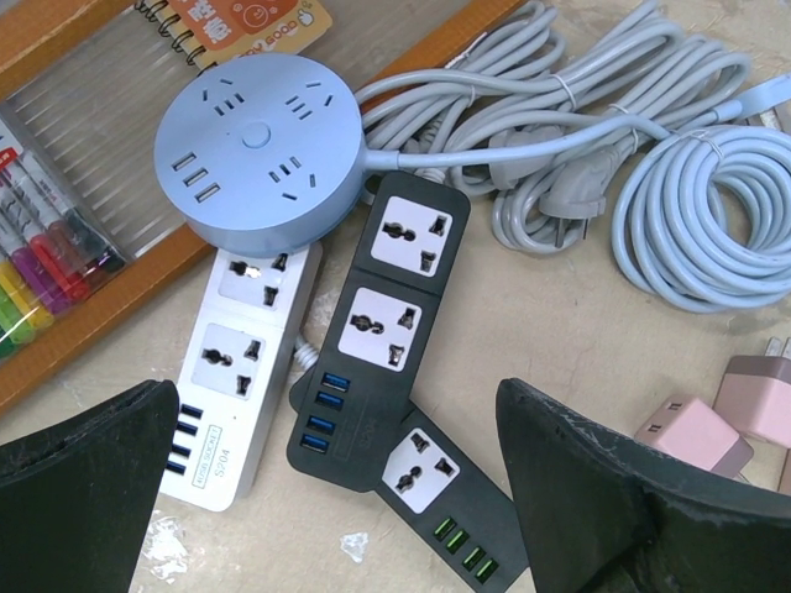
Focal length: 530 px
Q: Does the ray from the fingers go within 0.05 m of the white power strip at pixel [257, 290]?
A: No.
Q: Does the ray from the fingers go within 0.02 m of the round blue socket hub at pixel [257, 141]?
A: No.
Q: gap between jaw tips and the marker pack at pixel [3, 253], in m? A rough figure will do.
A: Around 0.25 m.
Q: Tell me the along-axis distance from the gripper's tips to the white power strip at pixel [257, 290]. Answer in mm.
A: Around 115 mm.
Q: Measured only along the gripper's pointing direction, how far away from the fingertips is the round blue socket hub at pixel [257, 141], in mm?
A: Around 157 mm.
